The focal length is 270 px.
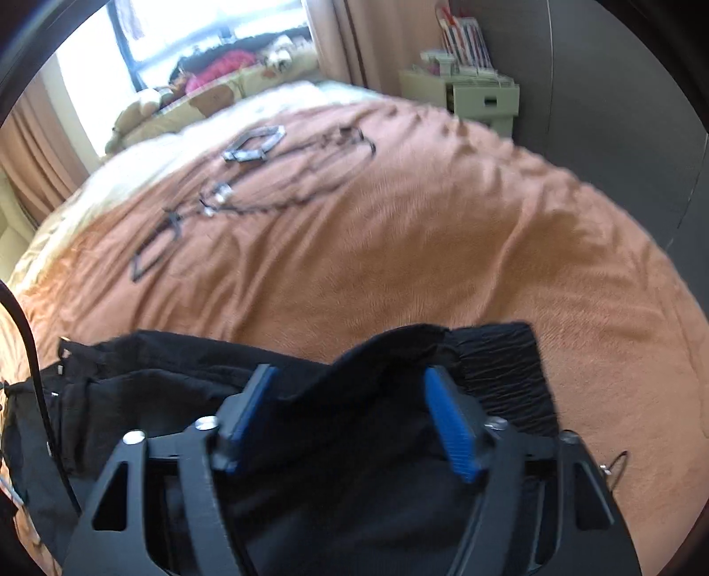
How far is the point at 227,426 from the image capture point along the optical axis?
7.4 centimetres

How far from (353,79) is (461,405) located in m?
1.425

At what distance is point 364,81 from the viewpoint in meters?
1.041

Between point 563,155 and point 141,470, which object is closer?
point 141,470

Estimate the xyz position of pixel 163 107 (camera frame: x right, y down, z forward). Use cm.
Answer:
(-80.0, -80.8, 77.1)

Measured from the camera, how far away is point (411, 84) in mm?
1035

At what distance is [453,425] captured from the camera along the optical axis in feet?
0.267

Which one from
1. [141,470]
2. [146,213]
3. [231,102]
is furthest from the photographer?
[231,102]

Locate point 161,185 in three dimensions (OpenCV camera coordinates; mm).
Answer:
(-352, -209, 396)

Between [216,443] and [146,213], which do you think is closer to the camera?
[216,443]

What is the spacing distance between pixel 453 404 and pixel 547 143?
56.83 inches

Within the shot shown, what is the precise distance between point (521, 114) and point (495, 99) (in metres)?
0.250

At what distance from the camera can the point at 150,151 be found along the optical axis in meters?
0.605

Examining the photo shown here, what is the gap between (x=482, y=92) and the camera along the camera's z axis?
86.6cm

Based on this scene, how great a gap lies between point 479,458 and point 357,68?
1.449m

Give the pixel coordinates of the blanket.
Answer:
(399, 247)

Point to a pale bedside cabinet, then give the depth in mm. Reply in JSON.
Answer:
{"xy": [479, 95], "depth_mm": 872}

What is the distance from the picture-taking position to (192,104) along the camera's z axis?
76.0cm

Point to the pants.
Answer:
(177, 390)

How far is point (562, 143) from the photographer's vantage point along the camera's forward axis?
84.3 centimetres
